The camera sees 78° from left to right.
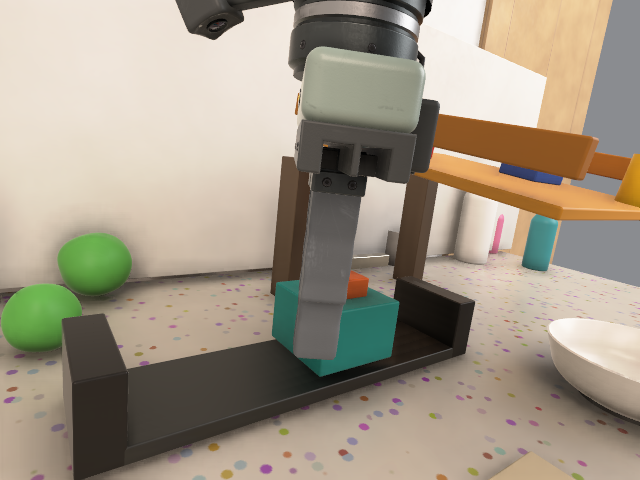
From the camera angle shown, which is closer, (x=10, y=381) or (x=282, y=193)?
(x=10, y=381)

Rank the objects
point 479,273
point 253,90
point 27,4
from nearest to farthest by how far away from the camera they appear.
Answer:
point 27,4 < point 253,90 < point 479,273

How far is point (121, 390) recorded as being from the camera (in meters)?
0.245

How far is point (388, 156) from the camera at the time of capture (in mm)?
162

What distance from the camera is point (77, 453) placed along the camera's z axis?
0.238 m

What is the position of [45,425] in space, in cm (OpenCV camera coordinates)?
(-20.0, 13.5, 28.9)

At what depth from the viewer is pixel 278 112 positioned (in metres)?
0.656

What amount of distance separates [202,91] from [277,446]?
488 millimetres

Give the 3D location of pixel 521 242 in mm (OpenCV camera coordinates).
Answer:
(863, 11, 1698)

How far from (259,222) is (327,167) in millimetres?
495

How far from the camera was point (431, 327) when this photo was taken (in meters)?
0.478

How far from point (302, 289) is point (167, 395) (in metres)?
0.178

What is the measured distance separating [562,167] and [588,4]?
183.4cm

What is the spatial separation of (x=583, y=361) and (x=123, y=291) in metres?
0.557

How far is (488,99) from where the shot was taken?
38.19 inches

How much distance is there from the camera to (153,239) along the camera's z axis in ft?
1.922

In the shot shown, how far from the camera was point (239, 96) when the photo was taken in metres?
0.612

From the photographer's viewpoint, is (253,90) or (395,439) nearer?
(395,439)

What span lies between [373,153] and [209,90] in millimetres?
471

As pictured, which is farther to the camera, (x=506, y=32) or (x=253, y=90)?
(x=506, y=32)

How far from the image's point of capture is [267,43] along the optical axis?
2.032 feet

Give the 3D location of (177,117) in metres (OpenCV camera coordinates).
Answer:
(-0.204, -0.175, 0.567)

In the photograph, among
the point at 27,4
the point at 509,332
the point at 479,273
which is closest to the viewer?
the point at 27,4
